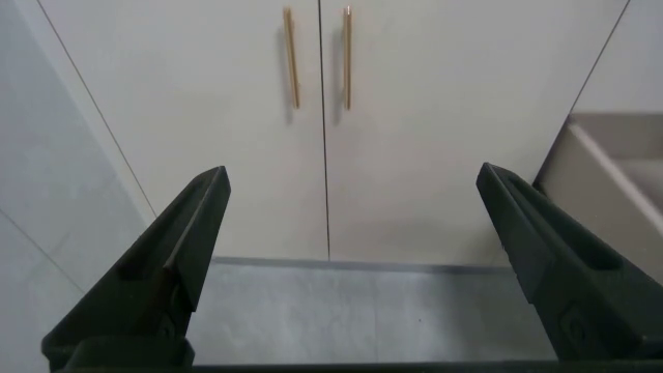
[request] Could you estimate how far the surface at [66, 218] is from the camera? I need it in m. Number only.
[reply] 0.601
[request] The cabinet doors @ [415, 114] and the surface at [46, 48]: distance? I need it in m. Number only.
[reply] 0.617
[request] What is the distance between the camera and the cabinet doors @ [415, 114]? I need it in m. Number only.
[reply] 0.579
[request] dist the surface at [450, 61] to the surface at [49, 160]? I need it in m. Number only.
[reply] 0.677
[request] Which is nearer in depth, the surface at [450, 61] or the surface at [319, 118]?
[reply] surface at [450, 61]
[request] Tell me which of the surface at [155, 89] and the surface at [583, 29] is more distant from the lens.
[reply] surface at [155, 89]
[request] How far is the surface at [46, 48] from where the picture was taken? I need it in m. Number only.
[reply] 0.534
